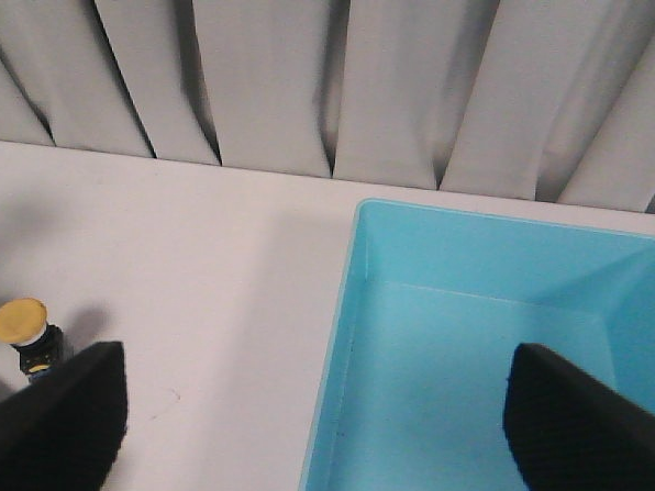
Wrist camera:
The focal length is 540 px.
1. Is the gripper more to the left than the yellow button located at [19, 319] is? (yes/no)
No.
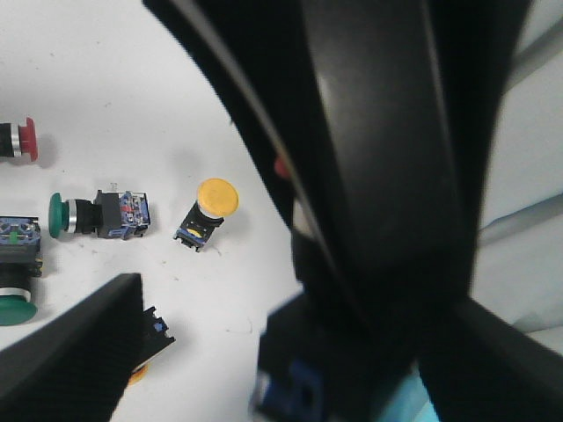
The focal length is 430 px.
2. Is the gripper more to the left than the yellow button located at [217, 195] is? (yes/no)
No.
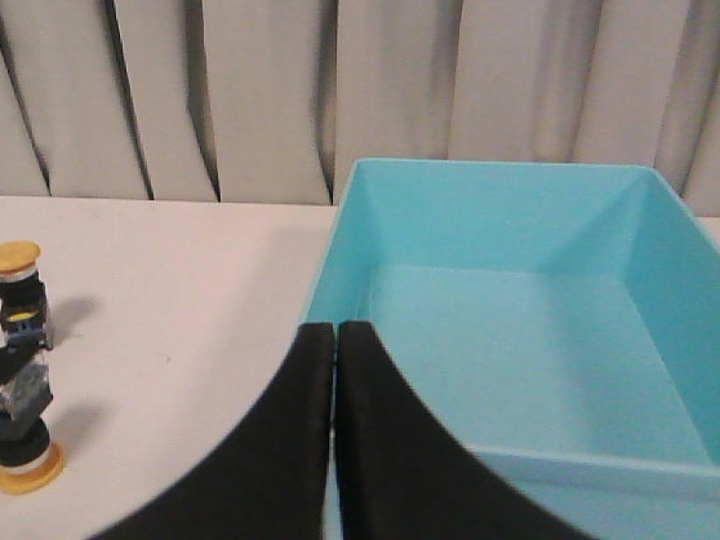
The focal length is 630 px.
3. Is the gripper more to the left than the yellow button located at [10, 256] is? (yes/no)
No.
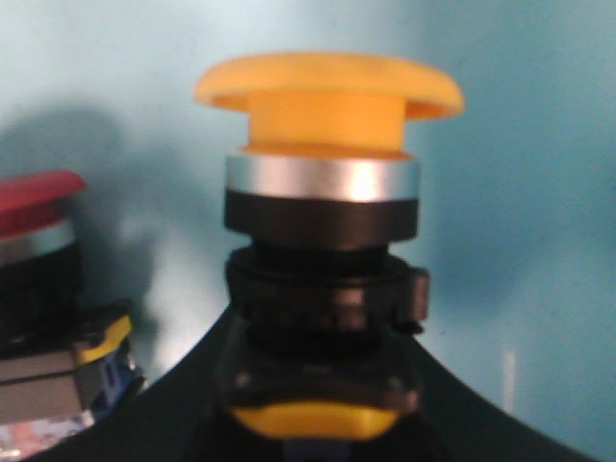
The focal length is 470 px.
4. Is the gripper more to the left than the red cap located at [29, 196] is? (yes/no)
No.
